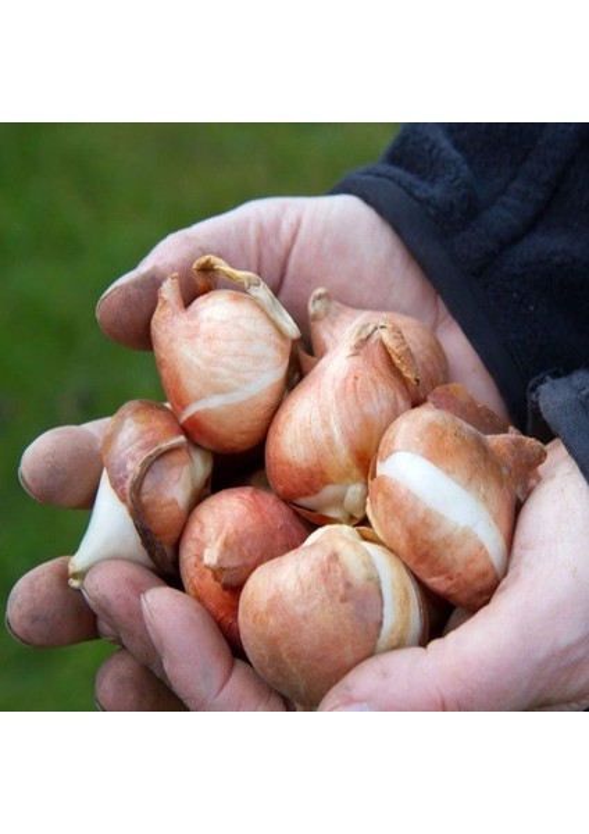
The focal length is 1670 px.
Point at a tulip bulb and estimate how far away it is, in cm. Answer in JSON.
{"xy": [339, 423], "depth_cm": 45.5}
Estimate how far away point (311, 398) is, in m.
0.463
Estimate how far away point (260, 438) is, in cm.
48.6
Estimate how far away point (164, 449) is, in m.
0.467
